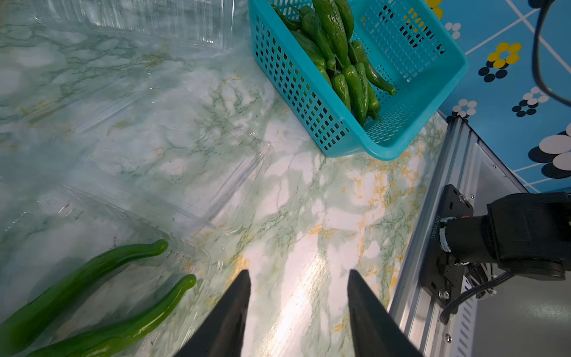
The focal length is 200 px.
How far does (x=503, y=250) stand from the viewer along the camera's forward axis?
0.780 feet

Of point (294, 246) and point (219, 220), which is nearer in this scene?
point (219, 220)

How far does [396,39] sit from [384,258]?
1.318 feet

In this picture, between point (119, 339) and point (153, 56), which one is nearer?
point (119, 339)

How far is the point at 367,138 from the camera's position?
19.5 centimetres

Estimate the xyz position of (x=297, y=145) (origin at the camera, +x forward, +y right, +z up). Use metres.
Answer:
(0.288, 0.004, 0.031)

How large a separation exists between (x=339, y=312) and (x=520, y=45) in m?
0.543

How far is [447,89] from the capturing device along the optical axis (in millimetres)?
292

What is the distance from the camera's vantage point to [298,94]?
25.9 centimetres

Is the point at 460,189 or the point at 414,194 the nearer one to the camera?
the point at 414,194

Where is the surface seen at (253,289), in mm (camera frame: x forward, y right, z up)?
(209, -43, -119)

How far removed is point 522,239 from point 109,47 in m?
0.514

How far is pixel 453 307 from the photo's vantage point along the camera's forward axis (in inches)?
10.98

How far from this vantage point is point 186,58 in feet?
0.856

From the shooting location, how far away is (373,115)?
311 mm

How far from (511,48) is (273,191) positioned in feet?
1.706

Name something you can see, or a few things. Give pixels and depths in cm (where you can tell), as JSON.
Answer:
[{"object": "teal basket", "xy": [386, 155], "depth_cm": 19.7}, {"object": "clear container", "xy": [196, 251]}]

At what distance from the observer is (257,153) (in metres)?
0.259
